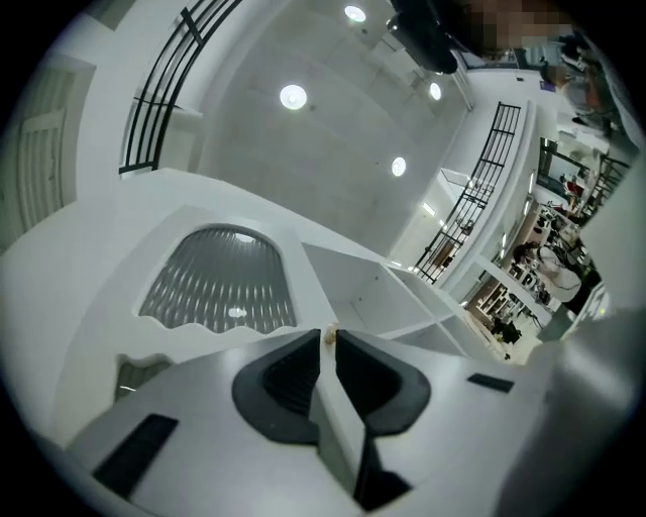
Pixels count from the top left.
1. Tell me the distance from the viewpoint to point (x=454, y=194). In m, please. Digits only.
4.85
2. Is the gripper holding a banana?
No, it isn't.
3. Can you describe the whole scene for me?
This is a wide, fisheye view of a bright indoor space with white walls and black metal railings. A white unit with open compartments and a wavy-edged ribbed panel stands near the gripper. On the right there is a busier area with people and shelves full of things.
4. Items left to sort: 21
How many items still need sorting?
21 items.
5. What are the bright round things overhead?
They are ceiling lights.
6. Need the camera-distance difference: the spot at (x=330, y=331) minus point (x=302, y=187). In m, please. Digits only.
-4.00
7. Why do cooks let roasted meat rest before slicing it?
Resting helps the meat keep more of its juices when it is cut.
